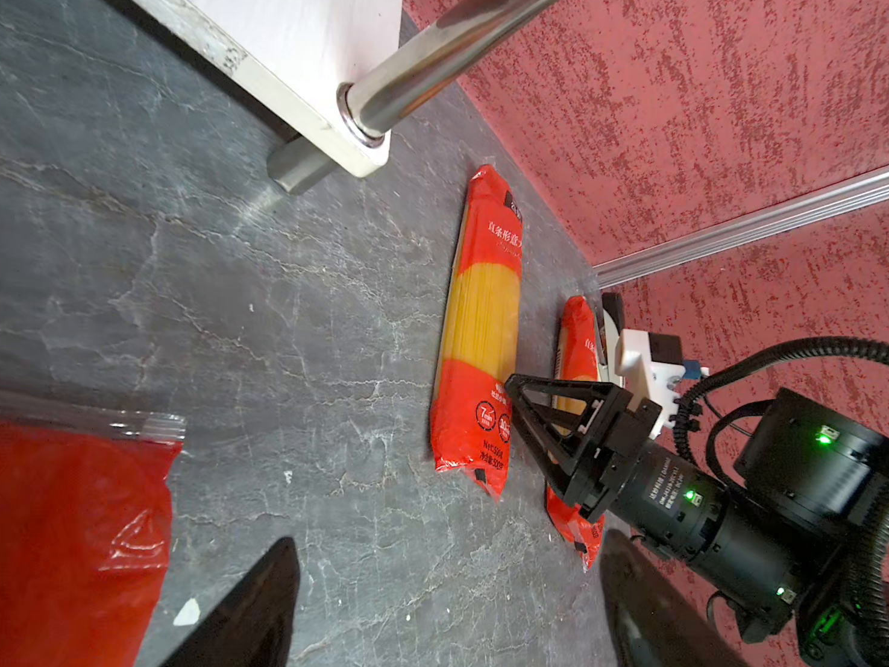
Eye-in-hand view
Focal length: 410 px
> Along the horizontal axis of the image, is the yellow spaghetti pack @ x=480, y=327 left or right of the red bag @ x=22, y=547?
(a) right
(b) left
(a)
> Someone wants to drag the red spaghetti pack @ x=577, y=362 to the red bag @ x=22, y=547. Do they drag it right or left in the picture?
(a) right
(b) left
(b)
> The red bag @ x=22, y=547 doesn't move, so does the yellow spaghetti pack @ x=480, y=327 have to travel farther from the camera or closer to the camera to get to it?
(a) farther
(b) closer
(b)
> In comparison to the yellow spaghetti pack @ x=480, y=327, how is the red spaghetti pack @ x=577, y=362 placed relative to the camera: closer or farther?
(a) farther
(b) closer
(a)
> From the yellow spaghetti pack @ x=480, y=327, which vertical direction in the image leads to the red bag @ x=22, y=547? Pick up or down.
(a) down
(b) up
(a)
